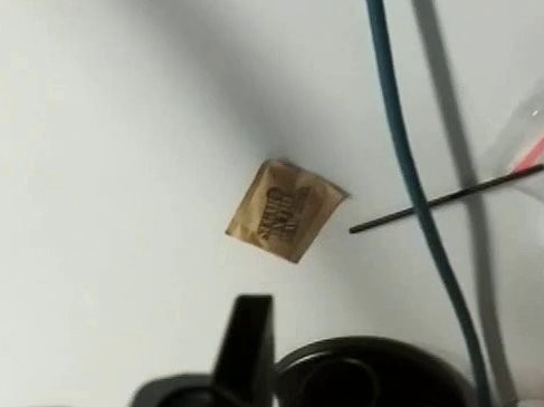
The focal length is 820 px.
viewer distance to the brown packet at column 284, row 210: 19.0 inches
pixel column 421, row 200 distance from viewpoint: 17.8 inches
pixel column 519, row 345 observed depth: 19.8 inches
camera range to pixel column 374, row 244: 19.1 inches
